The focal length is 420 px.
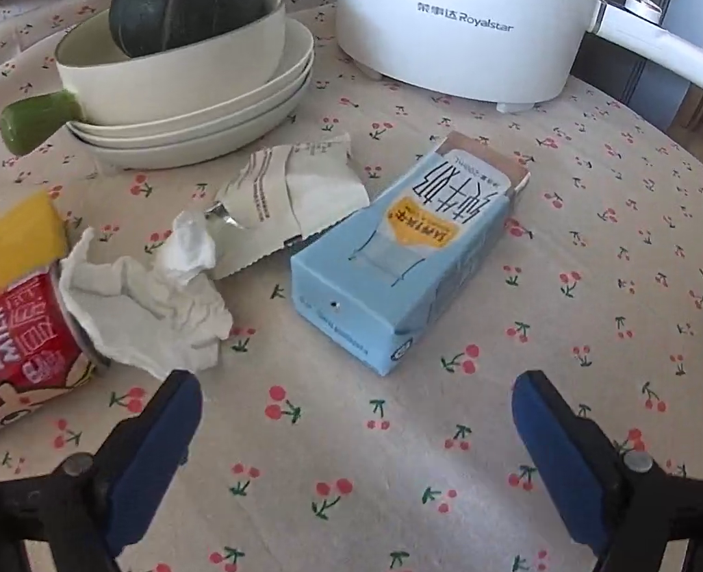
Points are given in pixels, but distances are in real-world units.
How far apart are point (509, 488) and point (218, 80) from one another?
228mm

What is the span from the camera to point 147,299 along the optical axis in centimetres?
17.0

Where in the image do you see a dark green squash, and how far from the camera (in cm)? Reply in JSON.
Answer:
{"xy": [186, 3], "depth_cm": 17.8}

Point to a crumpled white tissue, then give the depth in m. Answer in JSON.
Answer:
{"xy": [155, 304], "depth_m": 0.170}

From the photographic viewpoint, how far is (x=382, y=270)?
14.6 centimetres

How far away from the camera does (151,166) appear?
214 millimetres

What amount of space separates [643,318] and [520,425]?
5.35 inches

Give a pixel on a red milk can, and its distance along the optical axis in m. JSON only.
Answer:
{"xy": [8, 359], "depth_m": 0.114}

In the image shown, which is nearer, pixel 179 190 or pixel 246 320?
pixel 246 320

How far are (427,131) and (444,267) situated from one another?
15.1cm

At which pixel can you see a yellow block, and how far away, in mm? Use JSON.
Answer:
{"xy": [5, 249], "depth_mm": 155}

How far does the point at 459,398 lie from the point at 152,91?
20.1cm

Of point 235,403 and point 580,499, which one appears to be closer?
point 580,499

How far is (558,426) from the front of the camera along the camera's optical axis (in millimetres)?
83

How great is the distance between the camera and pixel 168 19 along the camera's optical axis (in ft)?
0.590

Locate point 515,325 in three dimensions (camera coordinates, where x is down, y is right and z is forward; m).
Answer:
(0.018, 0.073, 0.179)

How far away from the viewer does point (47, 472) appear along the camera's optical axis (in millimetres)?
129

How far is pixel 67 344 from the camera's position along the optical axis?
126 millimetres

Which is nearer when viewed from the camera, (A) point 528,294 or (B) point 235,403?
(B) point 235,403

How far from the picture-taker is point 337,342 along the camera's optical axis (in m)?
0.160

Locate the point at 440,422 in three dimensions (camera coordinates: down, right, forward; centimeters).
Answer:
(5.2, 3.4, 15.3)

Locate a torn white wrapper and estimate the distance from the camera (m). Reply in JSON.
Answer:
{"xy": [292, 194], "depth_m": 0.176}

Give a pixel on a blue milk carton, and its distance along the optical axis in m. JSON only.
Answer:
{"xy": [408, 256], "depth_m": 0.150}
